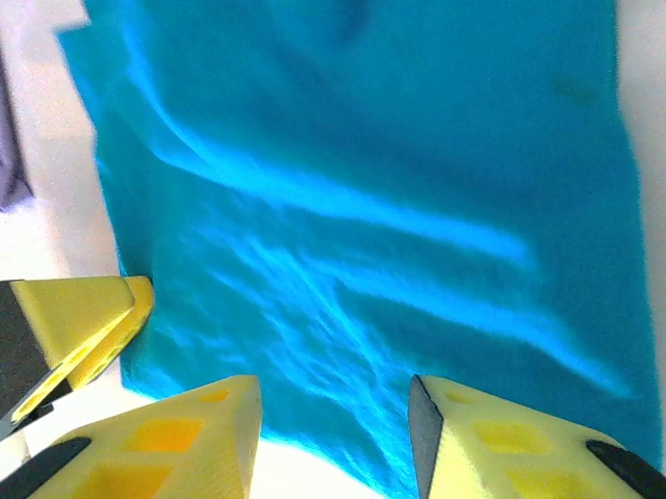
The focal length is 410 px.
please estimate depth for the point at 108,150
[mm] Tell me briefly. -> Along the camera's viewing axis, the point at 108,150 is 217 mm out.
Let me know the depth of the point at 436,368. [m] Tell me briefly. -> The point at 436,368 has a depth from the camera of 0.135 m.
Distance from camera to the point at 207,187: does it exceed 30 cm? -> no
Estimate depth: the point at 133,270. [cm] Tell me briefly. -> The depth of the point at 133,270 is 22.4 cm.
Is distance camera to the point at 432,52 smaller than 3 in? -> no
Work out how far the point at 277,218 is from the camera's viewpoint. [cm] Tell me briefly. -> The point at 277,218 is at a depth of 15.7 cm.
